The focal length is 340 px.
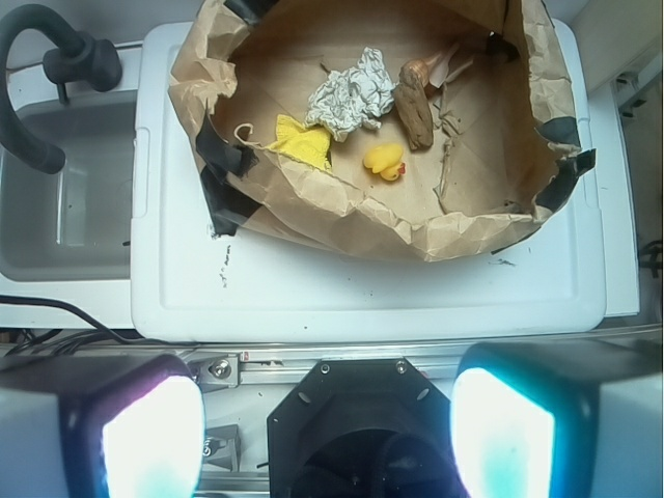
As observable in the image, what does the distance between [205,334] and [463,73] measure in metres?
0.320

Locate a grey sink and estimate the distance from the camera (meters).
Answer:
(63, 198), 0.322 meters

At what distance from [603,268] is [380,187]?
209mm

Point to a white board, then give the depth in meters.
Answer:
(364, 286), 0.288 meters

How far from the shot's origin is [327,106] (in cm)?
27.5

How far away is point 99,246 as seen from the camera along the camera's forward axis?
1.036 ft

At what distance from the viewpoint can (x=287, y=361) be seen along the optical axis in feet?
0.940

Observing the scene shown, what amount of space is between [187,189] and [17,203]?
0.616 ft

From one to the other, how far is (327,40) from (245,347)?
0.918 feet

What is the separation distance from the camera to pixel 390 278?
0.288 metres

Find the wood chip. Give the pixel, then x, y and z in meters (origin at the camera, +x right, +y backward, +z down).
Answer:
(415, 112), at (0.079, -0.267, -0.112)

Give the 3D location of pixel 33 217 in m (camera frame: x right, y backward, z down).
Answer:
(-0.281, -0.320, -0.037)

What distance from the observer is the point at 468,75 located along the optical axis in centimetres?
29.2

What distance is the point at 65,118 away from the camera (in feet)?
1.061

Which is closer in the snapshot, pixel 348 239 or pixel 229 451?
pixel 348 239

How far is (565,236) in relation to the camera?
28.5cm

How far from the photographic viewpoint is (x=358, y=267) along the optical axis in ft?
0.949

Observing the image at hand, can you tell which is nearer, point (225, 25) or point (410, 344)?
point (225, 25)

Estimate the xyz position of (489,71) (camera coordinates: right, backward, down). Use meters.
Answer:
(0.153, -0.288, -0.161)
